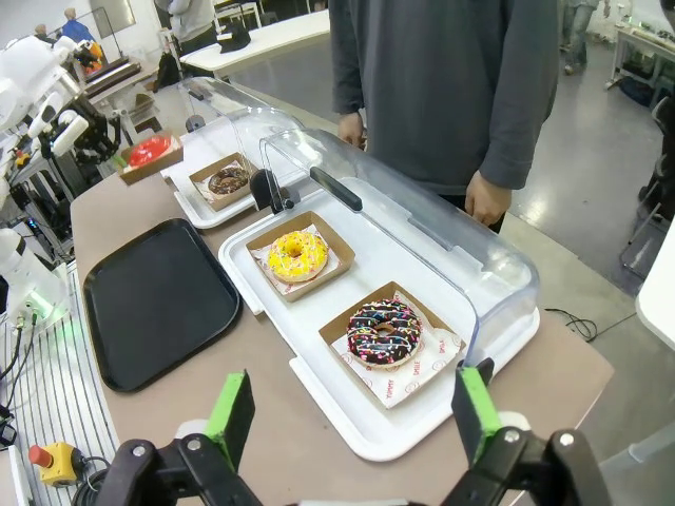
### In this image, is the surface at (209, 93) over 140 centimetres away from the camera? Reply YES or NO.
NO

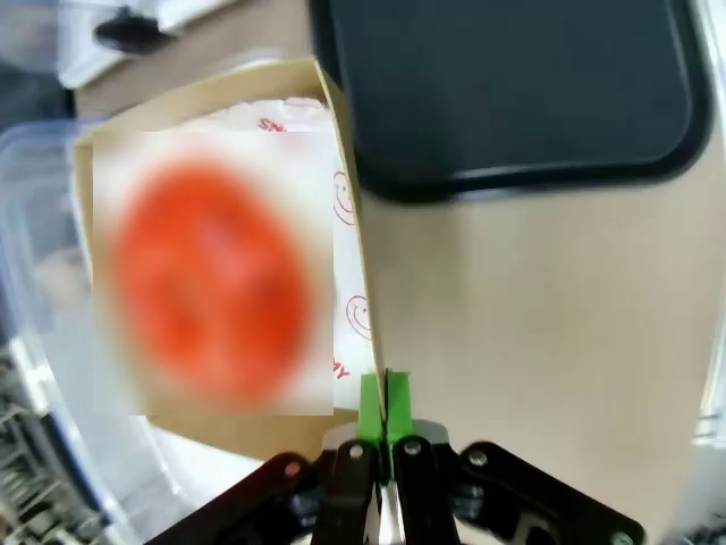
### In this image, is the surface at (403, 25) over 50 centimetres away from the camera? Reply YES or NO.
NO

